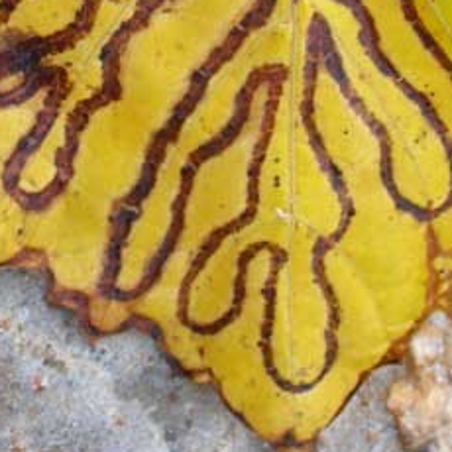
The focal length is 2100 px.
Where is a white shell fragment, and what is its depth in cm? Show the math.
Pixel: (439, 390)
Edge pixels: (431, 451), (449, 321)
Span in the image = sqrt((449 - 431)^2 + (451 - 321)^2) = 131 px
True span: about 1.1 cm
Depth = focal length * true span / span in the image = 2100 * 1.1 / 131 = 17.6 cm
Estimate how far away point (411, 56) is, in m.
0.157
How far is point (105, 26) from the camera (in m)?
0.156
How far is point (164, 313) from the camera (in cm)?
16.6
